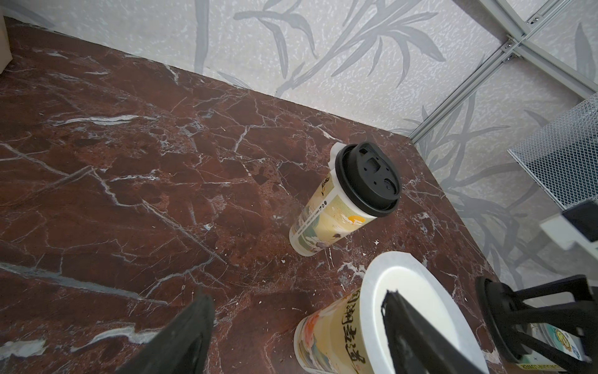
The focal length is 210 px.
Measured left/right from the fingertips, the black lid near (366, 172) sits 2.9 inches right.
The along-axis distance from the fingertips to the black lid near (366, 172) works out to 5.7 inches.
